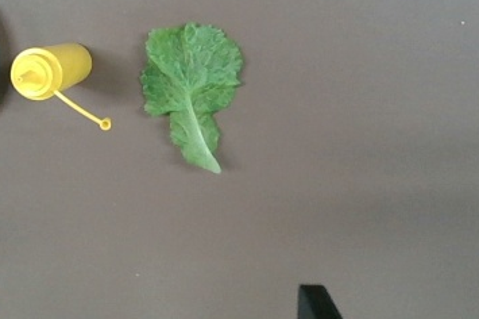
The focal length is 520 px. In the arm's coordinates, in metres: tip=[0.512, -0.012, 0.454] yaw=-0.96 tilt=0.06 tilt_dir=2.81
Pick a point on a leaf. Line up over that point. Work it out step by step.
Leaf: at (190, 83)
Spot straight below the gripper: (188, 102)
Offset right in the picture ~ 0.003 m
Offset up in the picture ~ 0.021 m
Picture right, in the arm's axes = (cos(yaw), sin(yaw)) = (cos(-0.96), sin(-0.96)) = (0.574, -0.819)
Picture up, in the arm's axes = (-sin(yaw), cos(yaw)) = (0.819, 0.574)
Move = offset right * picture right + offset up * picture up = 0.003 * (0.574, -0.819) + 0.021 * (0.819, 0.574) = (0.019, 0.010) m
Goal = tip + move = (0.512, -0.012) + (0.019, 0.010) = (0.531, -0.002) m
Distance to move = sqrt(0.019**2 + 0.010**2) = 0.021 m
Lined up before moving (within 0.02 m)? 0.021 >= 0.02, so no
